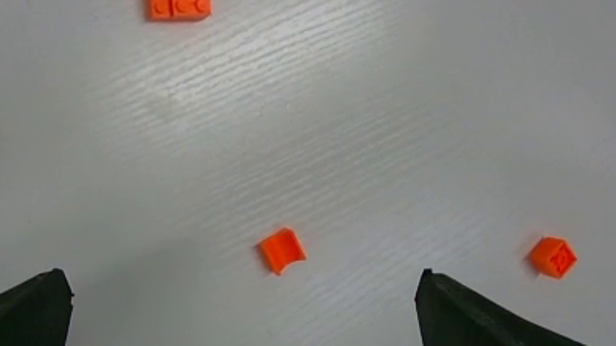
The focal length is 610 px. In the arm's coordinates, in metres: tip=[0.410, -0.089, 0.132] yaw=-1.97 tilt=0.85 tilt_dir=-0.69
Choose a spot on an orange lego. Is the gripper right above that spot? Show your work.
Orange lego: pixel (281, 249)
Spot straight below the gripper: (162, 236)
Error right in the picture ≈ 0.054 m
Error up in the picture ≈ -0.008 m
Picture right, in the arm's axes = (cos(yaw), sin(yaw)) = (cos(-1.97), sin(-1.97)) = (-0.389, -0.921)
Picture up, in the arm's axes = (-sin(yaw), cos(yaw)) = (0.921, -0.389)
Move = error right * picture right + error up * picture up = 0.054 * (-0.389, -0.921) + (-0.008) * (0.921, -0.389) = (-0.028, -0.047) m
Goal = tip + move = (0.410, -0.089) + (-0.028, -0.047) = (0.382, -0.136) m
Length of the move = sqrt((-0.028)^2 + (-0.047)^2) = 0.055 m
Lined up (within 0.02 m)? 0.055 >= 0.02, so no
